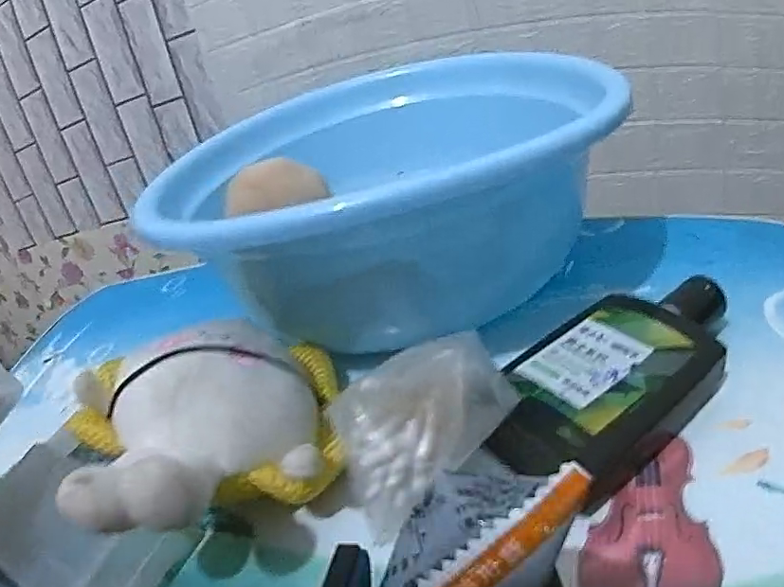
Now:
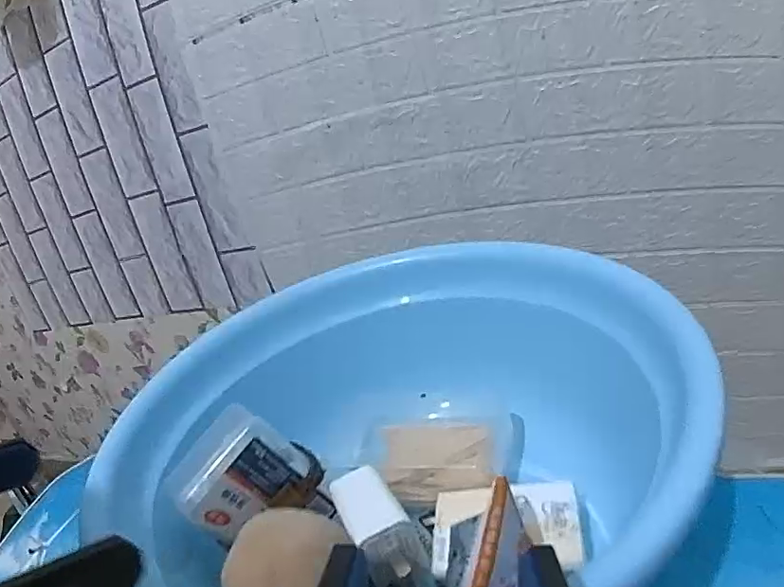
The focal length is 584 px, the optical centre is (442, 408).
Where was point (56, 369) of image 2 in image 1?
[40, 285]
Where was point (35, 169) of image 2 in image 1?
[25, 88]
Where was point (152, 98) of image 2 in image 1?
[142, 10]
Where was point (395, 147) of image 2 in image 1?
[366, 39]
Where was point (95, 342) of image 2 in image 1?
[80, 250]
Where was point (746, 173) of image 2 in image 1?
[681, 54]
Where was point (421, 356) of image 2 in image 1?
[402, 145]
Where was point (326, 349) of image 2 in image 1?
[324, 144]
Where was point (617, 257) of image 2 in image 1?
hidden
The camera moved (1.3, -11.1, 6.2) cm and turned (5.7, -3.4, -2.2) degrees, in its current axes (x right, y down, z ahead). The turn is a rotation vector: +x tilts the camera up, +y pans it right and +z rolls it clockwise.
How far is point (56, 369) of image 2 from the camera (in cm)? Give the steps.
Same point in image 1: (40, 285)
Lens distortion: too large to triangulate
Depth by eye ≈ 106.2 cm
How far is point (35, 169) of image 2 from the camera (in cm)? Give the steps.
Same point in image 1: (25, 88)
Lens distortion: too large to triangulate
Depth by eye ≈ 73.6 cm
